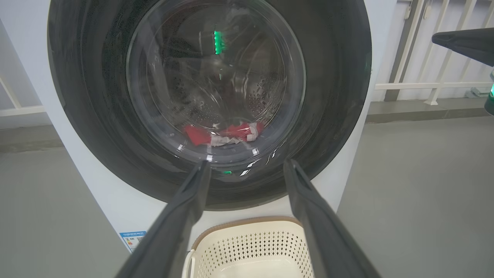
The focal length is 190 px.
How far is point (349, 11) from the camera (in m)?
0.247
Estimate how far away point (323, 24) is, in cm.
26.3
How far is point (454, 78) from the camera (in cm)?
130.6
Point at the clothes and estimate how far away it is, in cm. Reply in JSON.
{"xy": [224, 133], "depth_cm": 45.5}
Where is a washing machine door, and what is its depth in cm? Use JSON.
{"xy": [332, 116], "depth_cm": 33.4}
